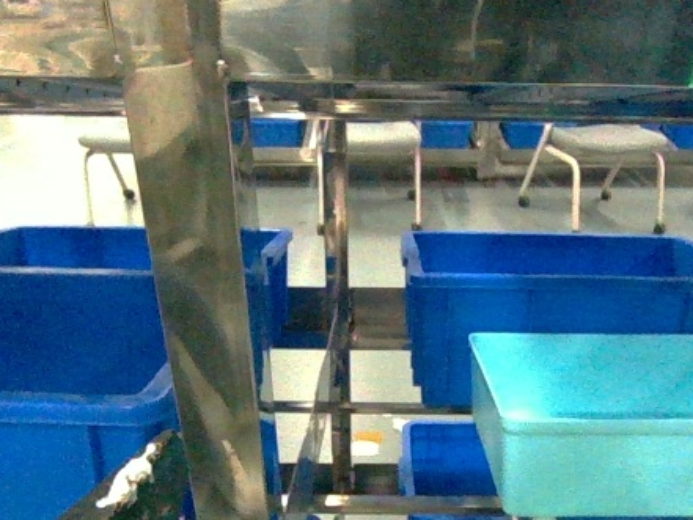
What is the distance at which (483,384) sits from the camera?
2.061ft

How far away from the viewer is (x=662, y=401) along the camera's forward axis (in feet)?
2.456

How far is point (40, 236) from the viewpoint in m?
1.136

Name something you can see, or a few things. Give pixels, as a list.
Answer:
- turquoise bin (649,420)

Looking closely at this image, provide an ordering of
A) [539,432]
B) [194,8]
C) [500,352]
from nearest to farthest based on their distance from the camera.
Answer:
[194,8]
[539,432]
[500,352]

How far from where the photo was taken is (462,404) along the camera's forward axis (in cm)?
78.9

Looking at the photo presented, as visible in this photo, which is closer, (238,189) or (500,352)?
(238,189)

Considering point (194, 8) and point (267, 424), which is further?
point (267, 424)

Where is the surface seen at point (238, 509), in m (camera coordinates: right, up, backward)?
(-0.053, -0.122, -0.306)

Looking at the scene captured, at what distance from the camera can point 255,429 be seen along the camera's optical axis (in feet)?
0.941

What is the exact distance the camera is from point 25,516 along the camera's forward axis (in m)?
0.416

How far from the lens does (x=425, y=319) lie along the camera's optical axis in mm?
770

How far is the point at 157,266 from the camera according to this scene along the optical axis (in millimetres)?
256

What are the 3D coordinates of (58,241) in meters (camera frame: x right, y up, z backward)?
(-0.491, 0.030, -1.135)

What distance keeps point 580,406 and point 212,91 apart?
665mm

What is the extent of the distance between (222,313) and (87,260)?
956 mm

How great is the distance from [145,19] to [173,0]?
0.012 metres

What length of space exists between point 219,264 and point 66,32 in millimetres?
95
